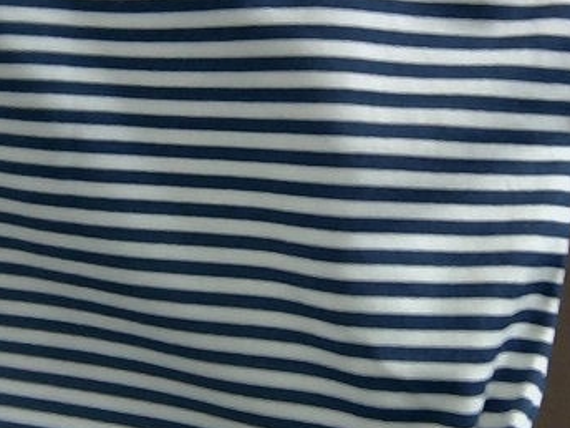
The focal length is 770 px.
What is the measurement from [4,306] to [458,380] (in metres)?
0.121

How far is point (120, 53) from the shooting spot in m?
0.199

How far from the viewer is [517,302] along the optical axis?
174mm

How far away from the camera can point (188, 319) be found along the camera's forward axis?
191 mm

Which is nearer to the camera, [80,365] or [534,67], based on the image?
[534,67]

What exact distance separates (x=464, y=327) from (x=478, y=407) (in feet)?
0.060

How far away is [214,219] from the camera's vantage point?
190mm

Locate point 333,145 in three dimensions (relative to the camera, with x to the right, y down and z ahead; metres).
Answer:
(0.012, -0.016, 0.181)

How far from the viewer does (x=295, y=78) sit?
184 millimetres

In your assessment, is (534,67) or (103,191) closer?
(534,67)

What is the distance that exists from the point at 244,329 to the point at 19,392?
0.212 ft

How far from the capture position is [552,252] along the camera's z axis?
17.4 centimetres

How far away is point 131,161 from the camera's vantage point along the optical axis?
19.6 cm

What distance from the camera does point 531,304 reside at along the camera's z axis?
6.85 inches

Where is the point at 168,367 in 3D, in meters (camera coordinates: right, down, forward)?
(-0.029, 0.038, 0.196)

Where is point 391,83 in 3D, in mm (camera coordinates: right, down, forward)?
(25, -31, 179)

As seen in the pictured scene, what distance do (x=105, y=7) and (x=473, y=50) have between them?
0.306 feet

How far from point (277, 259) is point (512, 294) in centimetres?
5.6

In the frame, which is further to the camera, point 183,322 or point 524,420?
point 183,322

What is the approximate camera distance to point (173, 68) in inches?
7.67

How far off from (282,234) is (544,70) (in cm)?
7.3
